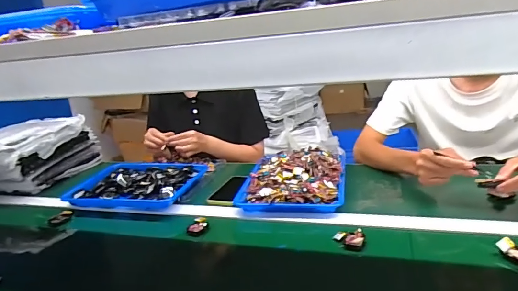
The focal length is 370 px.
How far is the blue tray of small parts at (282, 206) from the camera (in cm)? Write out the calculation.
Edge pixels: (233, 200), (344, 200)
True size ≈ 28.5 cm
Apparent size = 344 - 233 = 111 px
Depth = focal length × true size / apparent size = 370 × 28.5 / 111 = 95.0 cm
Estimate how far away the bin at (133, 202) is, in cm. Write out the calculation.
Edge pixels: (60, 198), (206, 168)
True size ≈ 41.7 cm
Apparent size = √((206 - 60)² + (198 - 168)²) = 149 px
Depth = focal length × true size / apparent size = 370 × 41.7 / 149 = 103.6 cm
